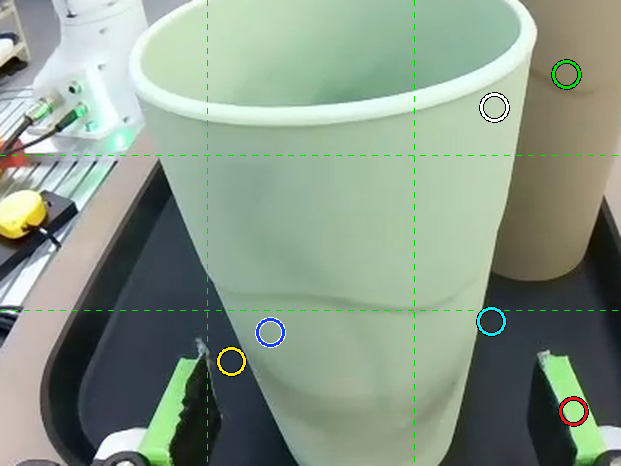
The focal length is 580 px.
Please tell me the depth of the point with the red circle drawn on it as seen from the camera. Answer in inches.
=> 4.1 inches
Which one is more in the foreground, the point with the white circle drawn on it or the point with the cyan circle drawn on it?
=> the point with the white circle drawn on it
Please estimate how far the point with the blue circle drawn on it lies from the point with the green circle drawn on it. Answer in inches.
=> 5.3 inches
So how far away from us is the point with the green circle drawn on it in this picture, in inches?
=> 7.2 inches
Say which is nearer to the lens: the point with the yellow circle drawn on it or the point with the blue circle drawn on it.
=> the point with the blue circle drawn on it
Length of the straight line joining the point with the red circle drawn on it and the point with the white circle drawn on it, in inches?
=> 2.5 inches
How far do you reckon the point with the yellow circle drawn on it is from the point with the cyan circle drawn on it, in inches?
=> 4.6 inches
